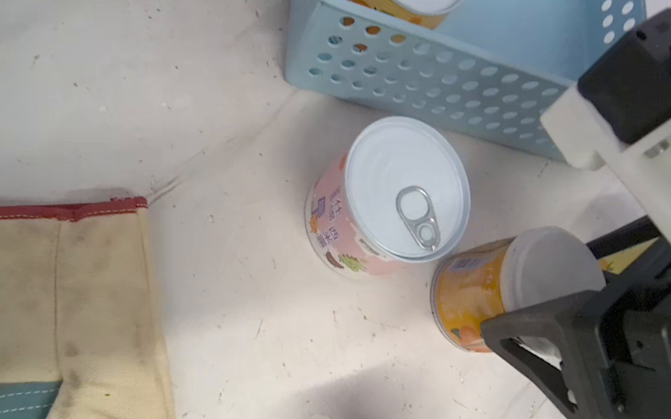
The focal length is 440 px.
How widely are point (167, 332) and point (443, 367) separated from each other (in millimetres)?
178

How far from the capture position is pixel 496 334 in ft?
0.790

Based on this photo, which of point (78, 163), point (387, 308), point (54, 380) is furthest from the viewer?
point (387, 308)

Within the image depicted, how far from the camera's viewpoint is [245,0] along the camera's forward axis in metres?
0.304

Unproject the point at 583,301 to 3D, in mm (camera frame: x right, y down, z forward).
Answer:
(103, 38, 192)

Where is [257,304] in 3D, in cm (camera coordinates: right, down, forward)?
(-4.7, 5.3, 25.1)

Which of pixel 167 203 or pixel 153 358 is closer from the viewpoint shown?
pixel 153 358

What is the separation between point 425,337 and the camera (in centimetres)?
28.9

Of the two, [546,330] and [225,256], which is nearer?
[546,330]

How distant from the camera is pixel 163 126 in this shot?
25.9cm

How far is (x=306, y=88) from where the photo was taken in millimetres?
300

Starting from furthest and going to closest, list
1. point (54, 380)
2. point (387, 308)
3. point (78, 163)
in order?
point (387, 308) > point (78, 163) > point (54, 380)

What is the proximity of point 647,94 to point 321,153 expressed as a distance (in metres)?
0.173

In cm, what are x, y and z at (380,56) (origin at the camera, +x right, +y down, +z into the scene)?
(2.4, -8.2, 27.1)

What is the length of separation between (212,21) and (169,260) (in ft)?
0.488

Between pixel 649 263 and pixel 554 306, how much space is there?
0.039 m

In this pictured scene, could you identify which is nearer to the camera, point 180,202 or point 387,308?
point 180,202

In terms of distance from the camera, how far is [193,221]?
250mm

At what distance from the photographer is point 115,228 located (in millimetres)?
213

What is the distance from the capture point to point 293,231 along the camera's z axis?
0.273 metres

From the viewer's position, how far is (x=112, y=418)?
19.1 centimetres

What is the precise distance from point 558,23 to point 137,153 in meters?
0.371

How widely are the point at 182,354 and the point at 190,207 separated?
7.9 centimetres
